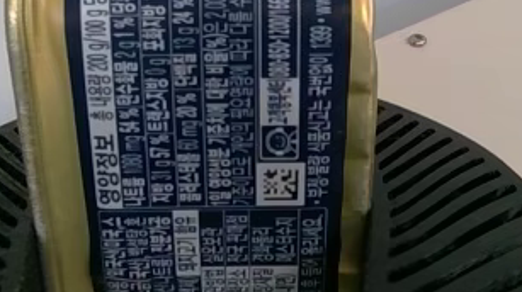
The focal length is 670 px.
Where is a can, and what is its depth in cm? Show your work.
Location: (209, 199)
Opposite edges: (28, 177), (371, 161)
Size in pixels = √((371 - 28)² + (177 - 161)²) = 343 px
Real size ≈ 4.8 cm
Distance = focal length × real size / size in pixels = 670 × 4.8 / 343 = 9.4 cm
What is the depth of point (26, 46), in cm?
8.8
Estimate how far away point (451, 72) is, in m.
0.49
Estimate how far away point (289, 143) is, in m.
0.09
